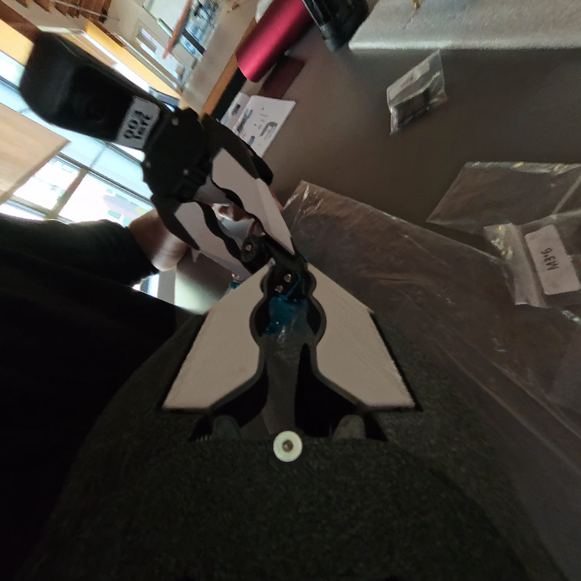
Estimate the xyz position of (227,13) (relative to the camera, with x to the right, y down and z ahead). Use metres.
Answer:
(-0.379, -1.652, 1.456)

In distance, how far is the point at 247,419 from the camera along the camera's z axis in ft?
0.245

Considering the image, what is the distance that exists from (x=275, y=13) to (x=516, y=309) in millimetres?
535

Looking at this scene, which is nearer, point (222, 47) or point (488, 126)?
point (488, 126)

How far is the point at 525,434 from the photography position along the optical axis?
92 mm

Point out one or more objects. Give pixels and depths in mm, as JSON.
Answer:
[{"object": "open white booklet", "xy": [264, 122], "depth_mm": 399}, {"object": "servo", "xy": [284, 278], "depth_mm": 167}, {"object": "red cylinder", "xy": [273, 41], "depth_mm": 408}]

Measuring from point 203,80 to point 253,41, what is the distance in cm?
96.7

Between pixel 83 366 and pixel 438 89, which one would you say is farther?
pixel 83 366

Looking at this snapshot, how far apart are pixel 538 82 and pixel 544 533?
0.671 ft

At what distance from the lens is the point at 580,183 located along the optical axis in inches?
4.13

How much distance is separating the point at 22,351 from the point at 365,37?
0.475 metres

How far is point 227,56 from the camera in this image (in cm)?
88.7

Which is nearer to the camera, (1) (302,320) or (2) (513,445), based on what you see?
(2) (513,445)

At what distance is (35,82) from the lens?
13.2cm

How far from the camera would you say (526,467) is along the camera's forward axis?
0.090 metres

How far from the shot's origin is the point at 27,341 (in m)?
0.245

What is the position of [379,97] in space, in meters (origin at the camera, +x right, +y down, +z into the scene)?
(0.080, -0.175, 0.220)

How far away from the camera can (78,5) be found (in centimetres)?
434.0
